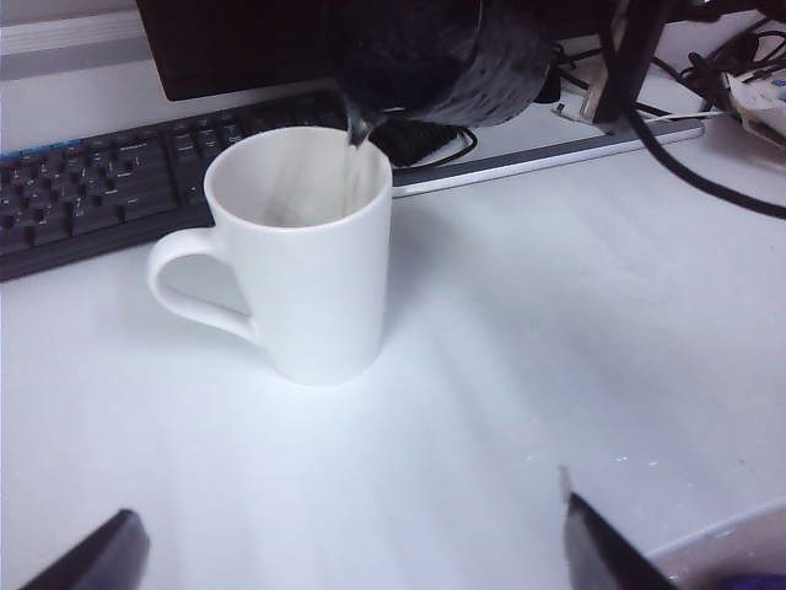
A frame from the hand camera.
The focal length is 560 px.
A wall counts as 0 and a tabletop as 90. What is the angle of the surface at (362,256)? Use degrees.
3
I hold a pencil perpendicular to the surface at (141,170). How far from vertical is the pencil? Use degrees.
3
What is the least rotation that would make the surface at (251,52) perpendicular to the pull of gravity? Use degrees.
88
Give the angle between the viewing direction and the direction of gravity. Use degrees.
43
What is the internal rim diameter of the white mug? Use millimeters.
77
